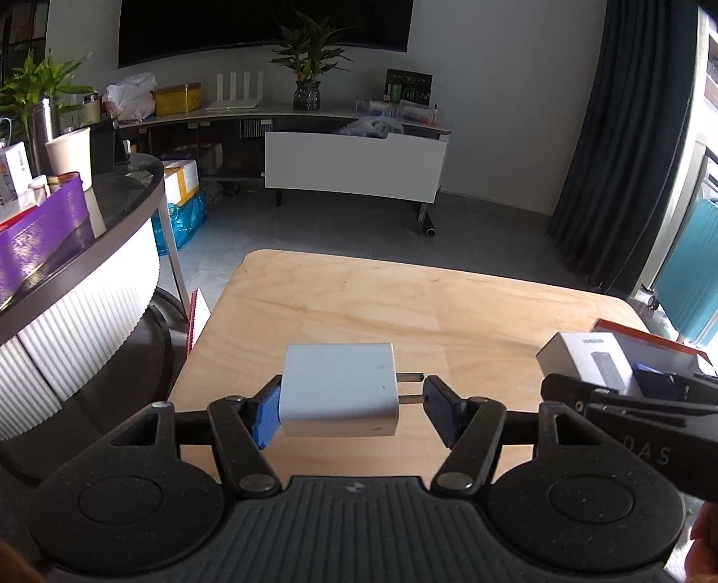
Measured from the camera, pixel 226,302 is 32.3 cm away.
The camera depth at pixel 510,191 is 148.6 cm.
The depth of pixel 389,390 is 13.2 cm.
From the viewpoint of this photo, pixel 590,191 is 111.8 cm away.
Pixel 528,119 sits 122.1 cm from the camera.
